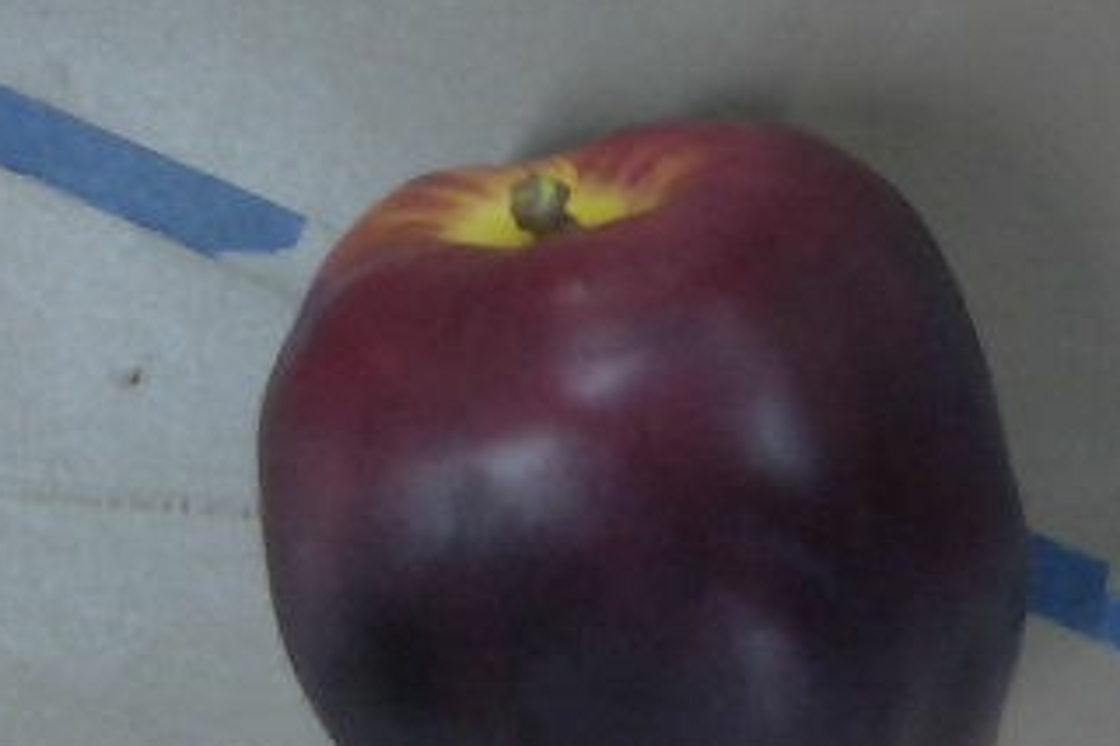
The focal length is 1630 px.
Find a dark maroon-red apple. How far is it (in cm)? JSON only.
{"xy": [656, 544], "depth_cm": 14.1}
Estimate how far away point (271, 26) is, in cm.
20.1
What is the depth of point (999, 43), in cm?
19.1
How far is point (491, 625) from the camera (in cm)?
14.4
